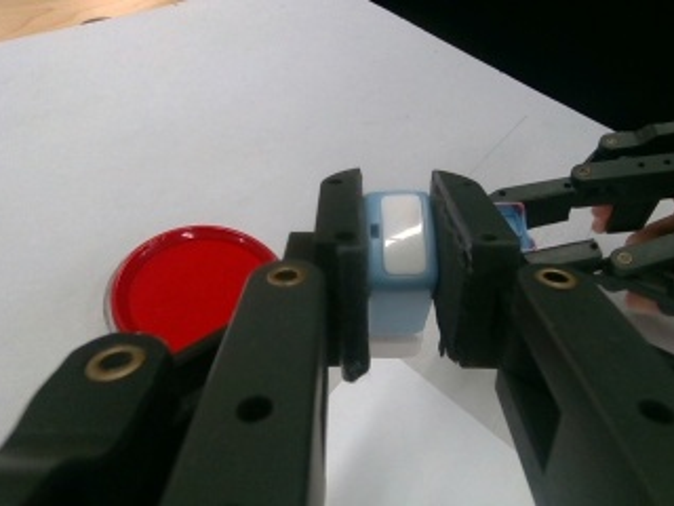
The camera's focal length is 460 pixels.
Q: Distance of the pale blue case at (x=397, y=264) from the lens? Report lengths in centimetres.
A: 9.9 centimeters
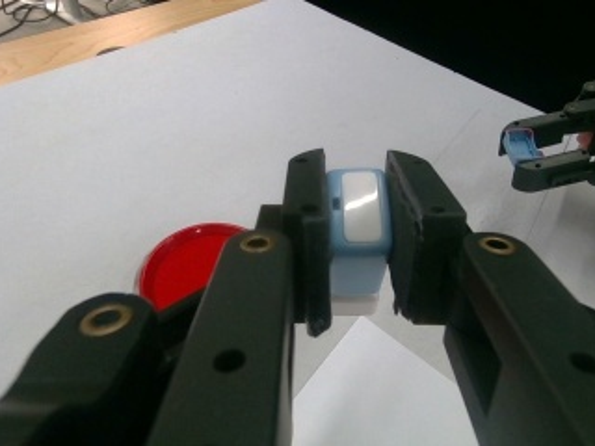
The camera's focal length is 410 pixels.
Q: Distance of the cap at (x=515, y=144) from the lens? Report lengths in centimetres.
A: 24.3 centimeters
